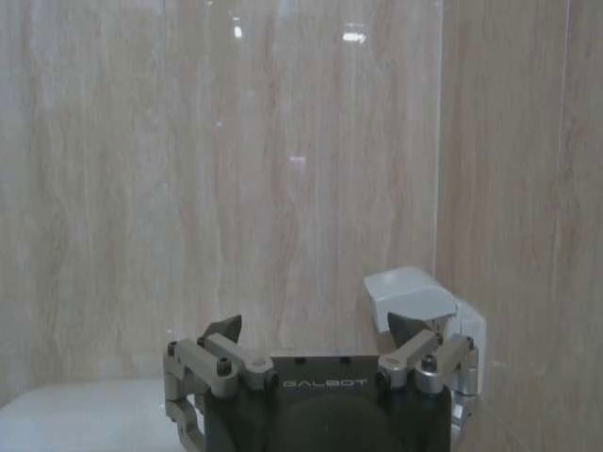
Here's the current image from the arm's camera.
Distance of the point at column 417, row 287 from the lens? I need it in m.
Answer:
Approximately 0.389m.
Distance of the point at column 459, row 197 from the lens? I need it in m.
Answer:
Approximately 0.441m.
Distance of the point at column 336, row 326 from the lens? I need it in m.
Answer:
Approximately 0.531m.
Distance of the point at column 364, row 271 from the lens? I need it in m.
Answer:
Approximately 0.523m.
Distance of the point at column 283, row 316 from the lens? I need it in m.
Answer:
Approximately 0.529m.
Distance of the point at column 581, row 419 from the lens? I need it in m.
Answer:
Approximately 0.263m.
